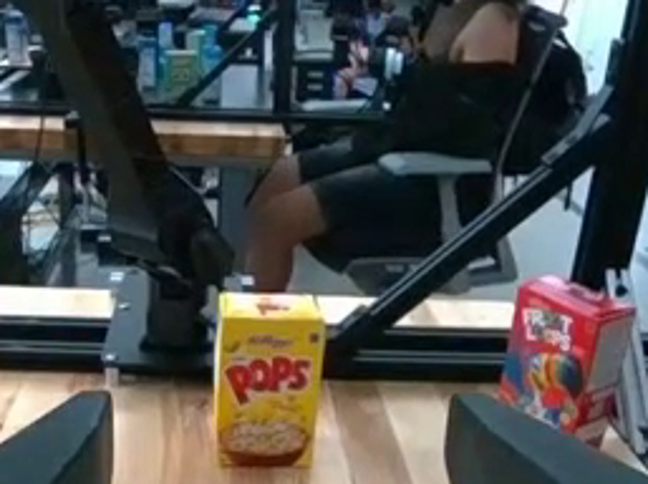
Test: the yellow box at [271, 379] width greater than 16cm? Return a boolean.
false
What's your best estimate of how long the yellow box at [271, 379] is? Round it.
about 13cm
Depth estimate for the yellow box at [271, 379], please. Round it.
about 58cm
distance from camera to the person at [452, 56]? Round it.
about 176cm
